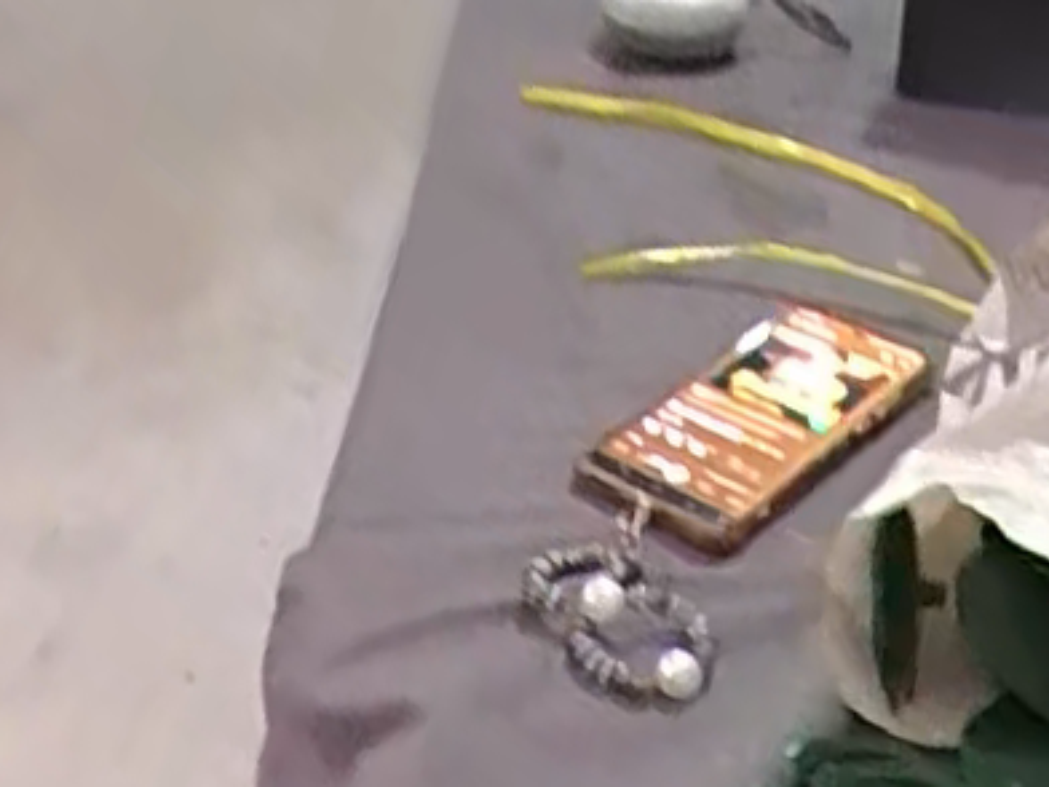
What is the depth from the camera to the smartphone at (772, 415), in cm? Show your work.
Edge pixels: (650, 524), (881, 331)
True size across the line of sight ~ 12.4 cm
Apparent size = sqrt((881 - 650)**2 + (524 - 331)**2) = 301 px
Focal length ~ 1490 px
Depth = focal length * true size / apparent size = 1490 * 12.4 / 301 = 61.4 cm
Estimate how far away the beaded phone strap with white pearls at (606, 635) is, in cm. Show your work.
Edge pixels: (530, 561), (702, 691)
True size across the line of sight ~ 7.4 cm
Apparent size = sqrt((702 - 530)**2 + (691 - 561)**2) = 216 px
Depth = focal length * true size / apparent size = 1490 * 7.4 / 216 = 51.0 cm
